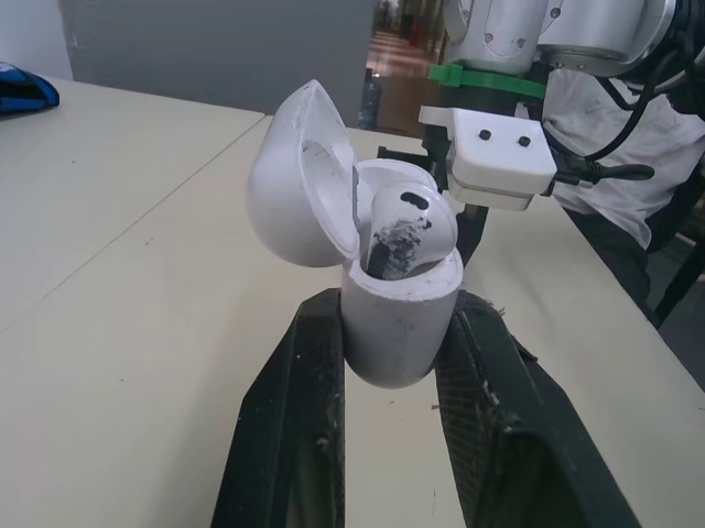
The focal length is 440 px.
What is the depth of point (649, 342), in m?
0.29
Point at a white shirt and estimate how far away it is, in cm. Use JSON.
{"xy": [584, 118], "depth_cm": 95.7}
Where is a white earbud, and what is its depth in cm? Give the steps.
Location: (414, 226)
Edge pixels: (411, 183), (411, 271)
Size in pixels = 271 - 183 = 88 px
Physical size: about 1.5 cm
Depth = focal length * physical size / size in pixels = 440 * 1.5 / 88 = 7.5 cm
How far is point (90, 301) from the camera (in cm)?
25.2
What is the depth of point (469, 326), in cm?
7.2
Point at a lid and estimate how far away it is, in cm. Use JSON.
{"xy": [310, 228], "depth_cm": 6.1}
